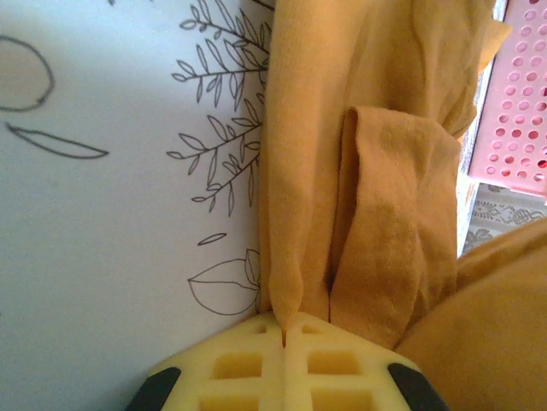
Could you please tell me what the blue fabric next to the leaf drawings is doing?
The fabric next to the leaf drawings is mustard-orange rather than blue, and it is lying in folds with its edge between the gripper's fingers.

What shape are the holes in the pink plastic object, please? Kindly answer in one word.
Round

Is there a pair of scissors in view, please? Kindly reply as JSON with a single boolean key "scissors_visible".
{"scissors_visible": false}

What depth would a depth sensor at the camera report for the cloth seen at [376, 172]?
9.1 centimeters

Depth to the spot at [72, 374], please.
5.1 centimeters

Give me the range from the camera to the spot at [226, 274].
7.6 centimeters

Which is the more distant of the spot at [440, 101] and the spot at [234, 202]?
the spot at [440, 101]

